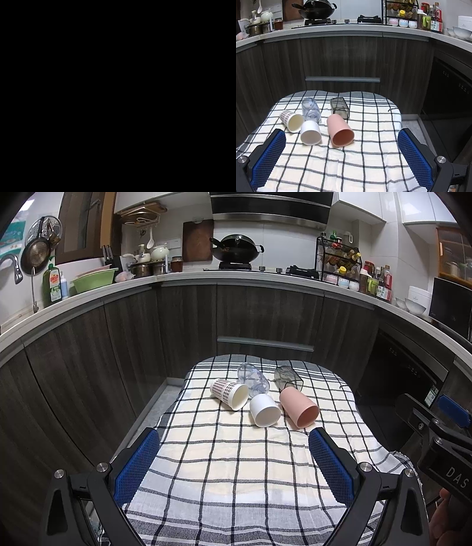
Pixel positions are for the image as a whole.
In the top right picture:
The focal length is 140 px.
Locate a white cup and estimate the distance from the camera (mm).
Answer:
(310,132), 405 mm

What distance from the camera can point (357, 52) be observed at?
3.126 feet

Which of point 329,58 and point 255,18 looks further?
point 255,18

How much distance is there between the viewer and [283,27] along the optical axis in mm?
1327

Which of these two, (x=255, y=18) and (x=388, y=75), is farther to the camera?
(x=255, y=18)

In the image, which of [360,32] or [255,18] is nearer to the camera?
[360,32]

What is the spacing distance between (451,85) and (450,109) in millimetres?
139

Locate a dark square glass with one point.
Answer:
(340, 106)

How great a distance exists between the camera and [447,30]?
81.3 centimetres

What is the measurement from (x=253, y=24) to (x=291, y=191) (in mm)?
1667

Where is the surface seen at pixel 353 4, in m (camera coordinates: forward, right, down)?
(1.231, 0.011, -0.953)

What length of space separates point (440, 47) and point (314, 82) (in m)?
0.980

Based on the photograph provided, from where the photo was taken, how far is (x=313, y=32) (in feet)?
2.885

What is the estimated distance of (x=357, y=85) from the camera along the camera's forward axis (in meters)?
1.073

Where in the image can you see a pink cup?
(340, 131)

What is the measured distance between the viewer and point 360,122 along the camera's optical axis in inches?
21.23

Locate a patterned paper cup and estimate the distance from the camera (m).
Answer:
(292, 120), 0.452 m

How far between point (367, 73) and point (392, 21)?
54.5 centimetres

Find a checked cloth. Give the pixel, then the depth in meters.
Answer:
(339,172), 0.343 meters

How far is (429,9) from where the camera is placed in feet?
3.229

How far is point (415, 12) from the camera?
1.079m

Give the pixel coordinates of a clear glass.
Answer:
(311, 109)

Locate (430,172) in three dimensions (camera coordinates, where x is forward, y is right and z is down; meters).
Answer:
(0.064, 0.046, 0.045)
